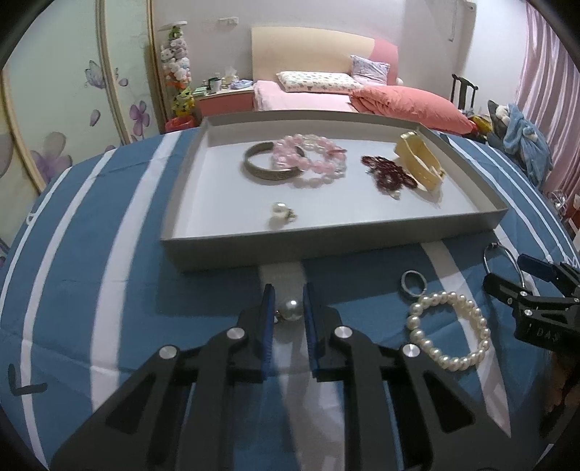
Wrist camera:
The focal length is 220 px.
point (334, 159) distance to camera: 22.7 centimetres
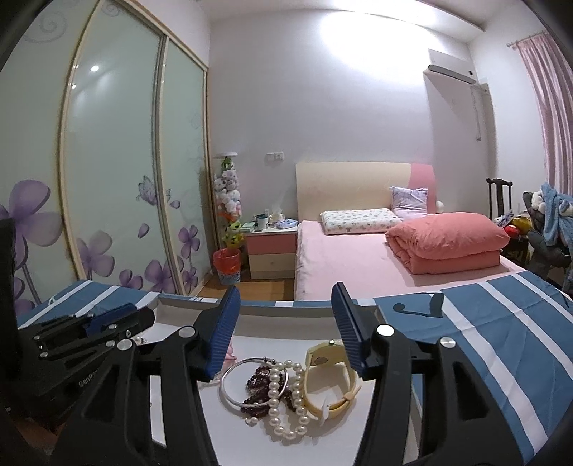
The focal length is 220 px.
point (442, 89) distance to camera: 169.3 centimetres
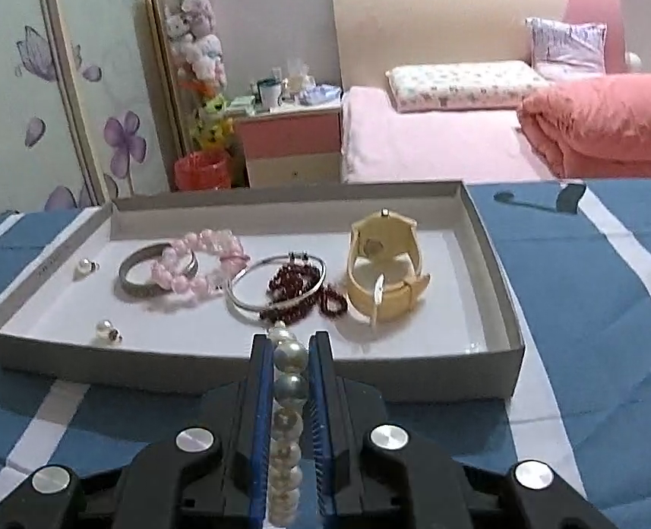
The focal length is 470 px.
point (113, 99) distance to camera: 166.7 centimetres
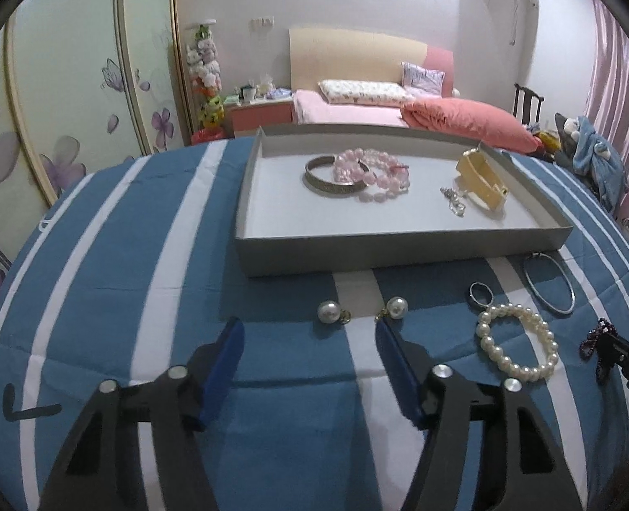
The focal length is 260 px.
point (117, 212) distance to camera: 22.4 centimetres
